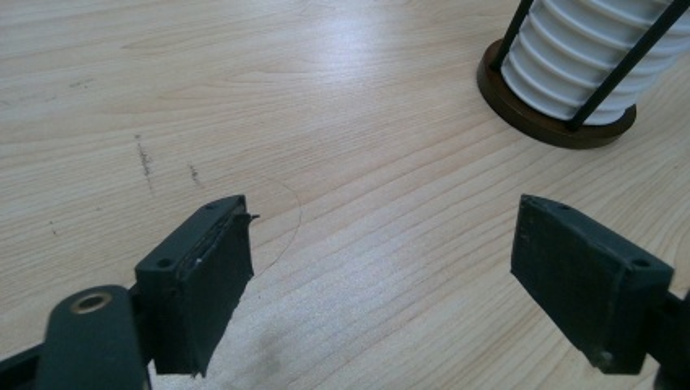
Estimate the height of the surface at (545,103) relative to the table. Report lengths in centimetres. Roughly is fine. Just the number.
2
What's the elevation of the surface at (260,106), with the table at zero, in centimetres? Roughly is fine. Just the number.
0
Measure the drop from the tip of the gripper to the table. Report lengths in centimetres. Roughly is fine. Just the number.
6
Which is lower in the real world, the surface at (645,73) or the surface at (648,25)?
surface at (645,73)
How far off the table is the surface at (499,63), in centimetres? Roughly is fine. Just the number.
2
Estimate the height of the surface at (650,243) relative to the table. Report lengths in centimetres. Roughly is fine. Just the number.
0
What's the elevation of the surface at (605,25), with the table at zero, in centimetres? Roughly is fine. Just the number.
7
